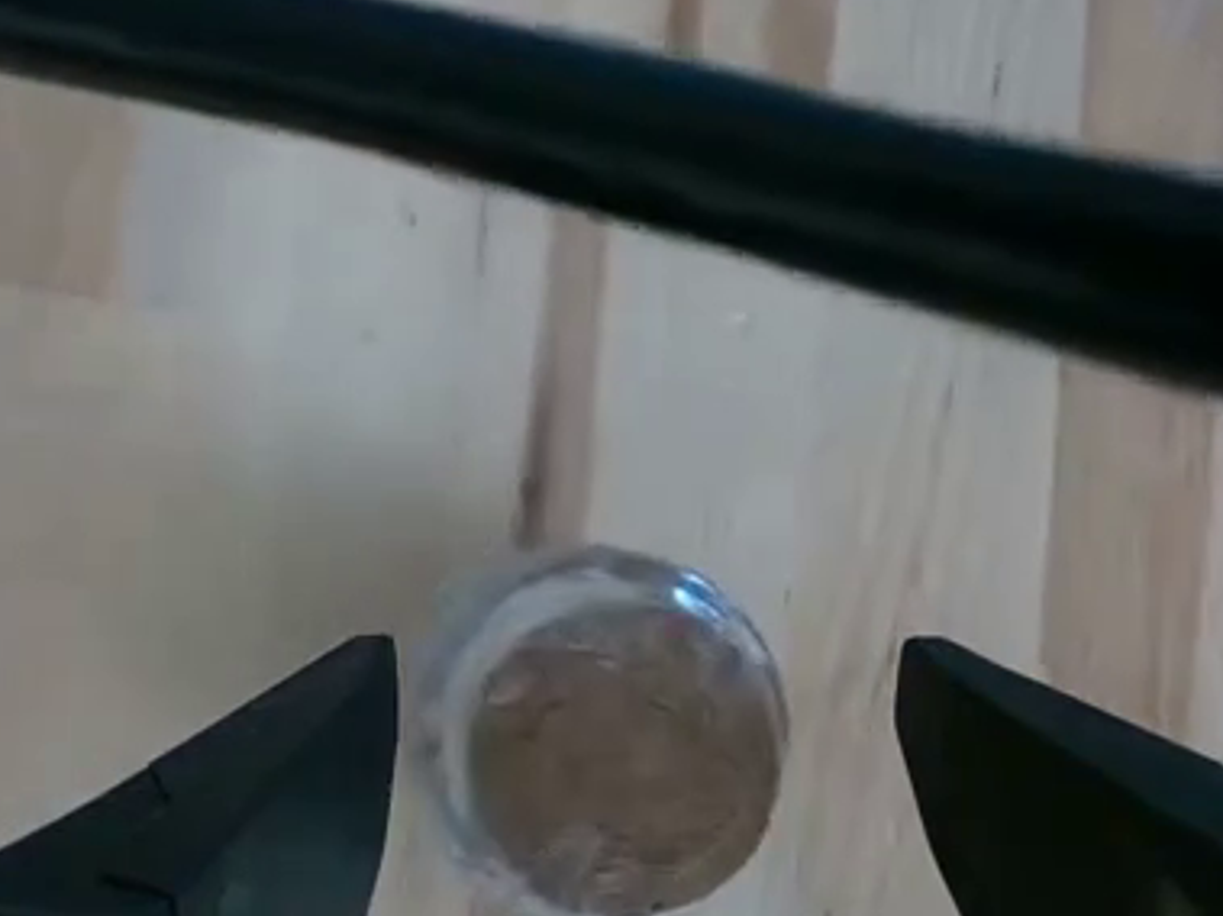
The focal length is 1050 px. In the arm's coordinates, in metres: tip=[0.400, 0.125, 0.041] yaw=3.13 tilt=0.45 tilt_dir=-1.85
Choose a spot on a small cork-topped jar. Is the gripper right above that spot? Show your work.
Small cork-topped jar: pixel (605, 707)
Going straight down, the gripper lands at: (654, 681)
Gap right in the image ≈ -0.007 m
Gap up in the image ≈ -0.002 m
Image right, in the arm's axes = (cos(yaw), sin(yaw)) = (cos(3.13), sin(3.13)) = (-1.000, 0.012)
Image up, in the arm's axes = (-sin(yaw), cos(yaw)) = (-0.012, -1.000)
Move = gap right × image right + gap up × image up = -0.007 × (-1.000, 0.012) + (-0.002) × (-0.012, -1.000) = (0.007, 0.002) m
Target = tip + move = (0.400, 0.125) + (0.007, 0.002) = (0.407, 0.127) m
Distance to move = √(0.007² + 0.002²) = 0.007 m
Lined up (within 0.02 m)? 0.007 < 0.02, so yes
